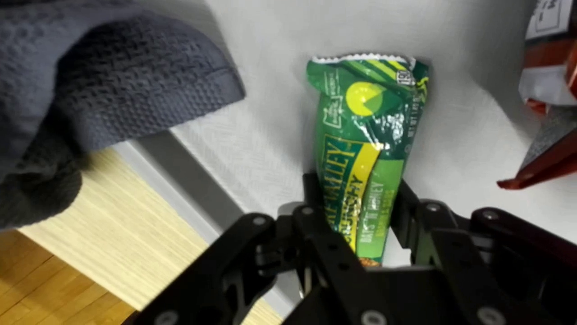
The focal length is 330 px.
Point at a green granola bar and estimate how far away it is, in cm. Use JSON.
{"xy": [373, 121], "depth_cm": 13.1}
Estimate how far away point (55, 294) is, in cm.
126.6
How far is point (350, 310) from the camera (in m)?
0.071
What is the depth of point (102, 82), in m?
0.142
